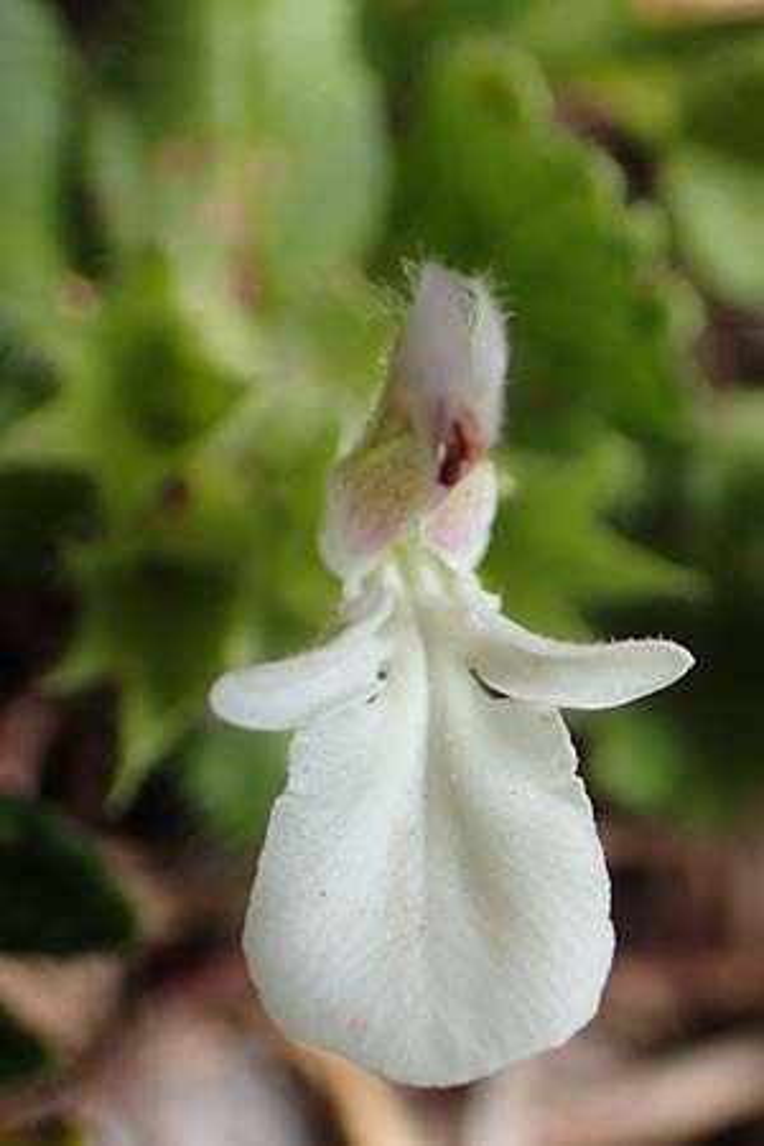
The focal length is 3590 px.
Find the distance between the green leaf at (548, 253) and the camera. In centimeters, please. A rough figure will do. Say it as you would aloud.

Ten centimetres

